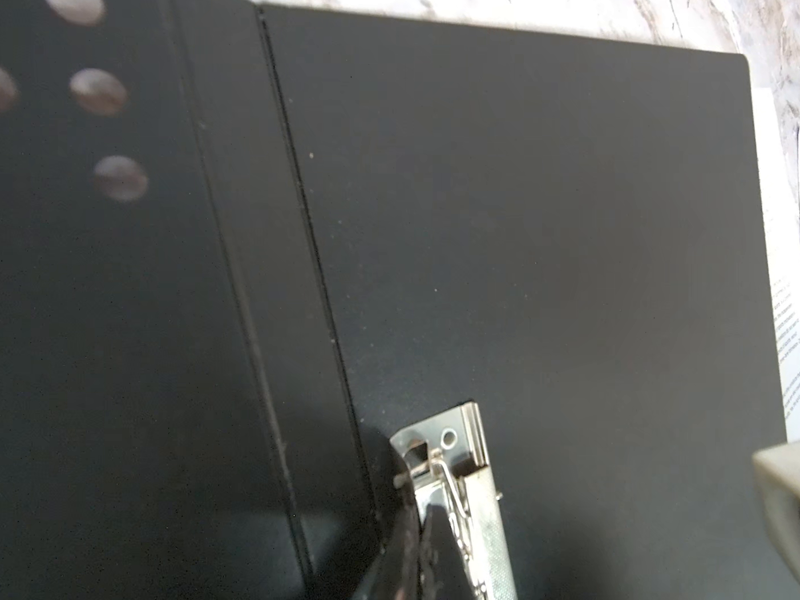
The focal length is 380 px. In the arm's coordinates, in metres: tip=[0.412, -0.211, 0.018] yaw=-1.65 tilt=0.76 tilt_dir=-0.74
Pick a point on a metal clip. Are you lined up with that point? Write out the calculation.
Metal clip: pixel (469, 487)
Spot straight below the gripper: (407, 524)
Offset right in the picture ≈ 0.019 m
Offset up in the picture ≈ 0.005 m
Picture right, in the arm's axes = (cos(yaw), sin(yaw)) = (cos(-1.65), sin(-1.65)) = (-0.079, -0.997)
Picture up, in the arm's axes = (-sin(yaw), cos(yaw)) = (0.997, -0.079)
Move = offset right × picture right + offset up × picture up = 0.019 × (-0.079, -0.997) + 0.005 × (0.997, -0.079) = (0.003, -0.019) m
New position = tip + move = (0.412, -0.211) + (0.003, -0.019) = (0.415, -0.230) m
Length of the move = √(0.003² + (-0.019)²) = 0.019 m
Lined up (within 0.02 m)? 0.019 < 0.02, so yes
